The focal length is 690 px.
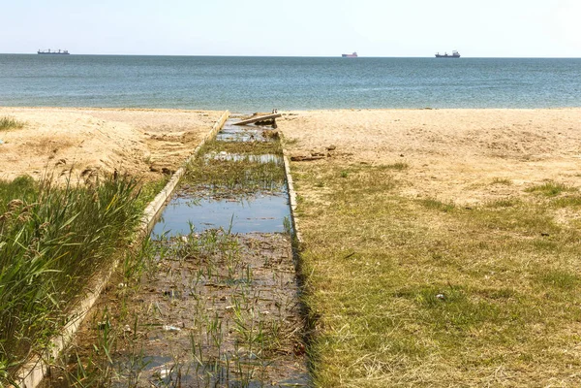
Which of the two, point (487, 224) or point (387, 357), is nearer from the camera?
point (387, 357)

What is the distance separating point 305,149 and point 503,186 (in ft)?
18.0

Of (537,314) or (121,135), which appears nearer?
(537,314)

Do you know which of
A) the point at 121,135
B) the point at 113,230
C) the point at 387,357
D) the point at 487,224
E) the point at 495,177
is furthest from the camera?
the point at 121,135

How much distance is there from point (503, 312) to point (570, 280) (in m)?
1.06

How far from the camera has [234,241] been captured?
773cm

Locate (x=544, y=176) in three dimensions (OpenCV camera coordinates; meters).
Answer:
(4.25, -0.30, 11.60)

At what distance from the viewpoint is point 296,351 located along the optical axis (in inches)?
194

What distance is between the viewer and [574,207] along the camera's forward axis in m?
9.05

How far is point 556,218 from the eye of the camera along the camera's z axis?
847 centimetres

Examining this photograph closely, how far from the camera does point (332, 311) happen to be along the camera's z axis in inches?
214

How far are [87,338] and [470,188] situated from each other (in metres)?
7.02

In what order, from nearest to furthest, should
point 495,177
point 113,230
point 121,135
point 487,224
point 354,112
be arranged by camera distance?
point 113,230 → point 487,224 → point 495,177 → point 121,135 → point 354,112

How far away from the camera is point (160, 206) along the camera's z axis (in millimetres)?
9297

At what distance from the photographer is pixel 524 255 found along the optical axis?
6879 millimetres

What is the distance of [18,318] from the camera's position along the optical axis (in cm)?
417

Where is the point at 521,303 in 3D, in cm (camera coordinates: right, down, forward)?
(186, 88, 560)

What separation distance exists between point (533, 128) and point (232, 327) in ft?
46.5

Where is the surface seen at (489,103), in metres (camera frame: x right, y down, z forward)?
(11.09, -5.05, 38.69)

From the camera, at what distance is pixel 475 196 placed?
10.0 meters

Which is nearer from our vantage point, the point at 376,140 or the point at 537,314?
the point at 537,314

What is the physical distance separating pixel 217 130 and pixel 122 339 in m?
14.4

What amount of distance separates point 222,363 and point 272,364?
0.34 m
